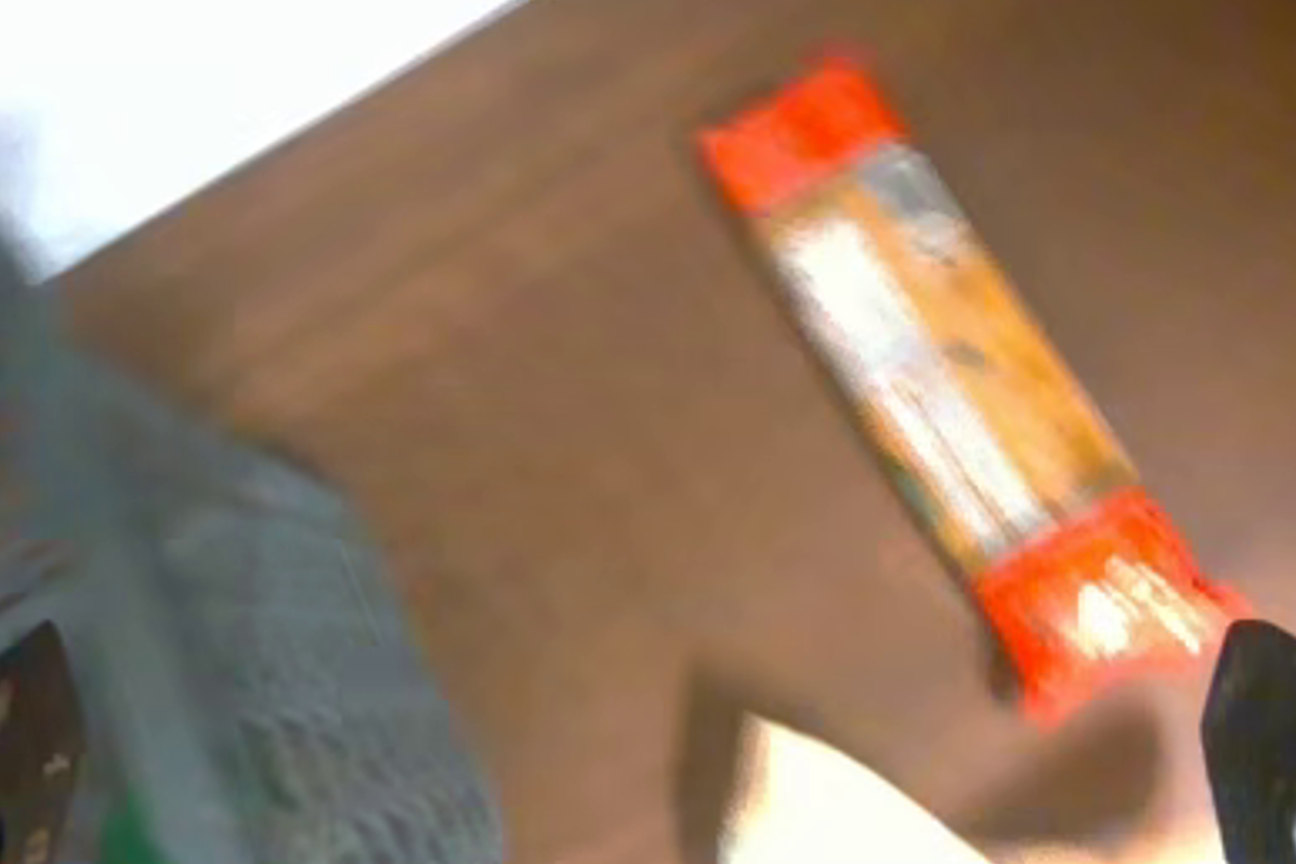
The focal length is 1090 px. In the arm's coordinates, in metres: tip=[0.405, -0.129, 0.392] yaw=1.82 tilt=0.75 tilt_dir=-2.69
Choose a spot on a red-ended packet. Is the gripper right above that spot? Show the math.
Red-ended packet: pixel (1016, 480)
Where the gripper would land: (824, 637)
Offset right in the picture ~ 0.081 m
Offset up in the picture ~ 0.063 m
Picture right, in the arm's axes = (cos(yaw), sin(yaw)) = (cos(1.82), sin(1.82)) = (-0.247, 0.969)
Picture up, in the arm's axes = (-sin(yaw), cos(yaw)) = (-0.969, -0.247)
Move = offset right * picture right + offset up * picture up = 0.081 * (-0.247, 0.969) + 0.063 * (-0.969, -0.247) = (-0.081, 0.063) m
Goal = tip + move = (0.405, -0.129) + (-0.081, 0.063) = (0.324, -0.066) m
Distance to move = sqrt((-0.081)**2 + 0.063**2) = 0.103 m
Lined up (within 0.02 m)? 0.103 >= 0.02, so no
